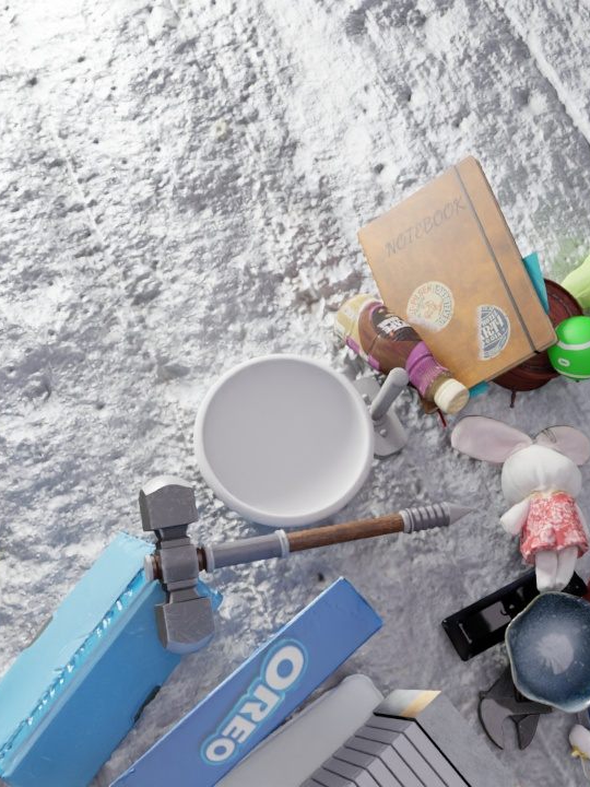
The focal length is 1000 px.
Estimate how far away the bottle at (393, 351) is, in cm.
104.1
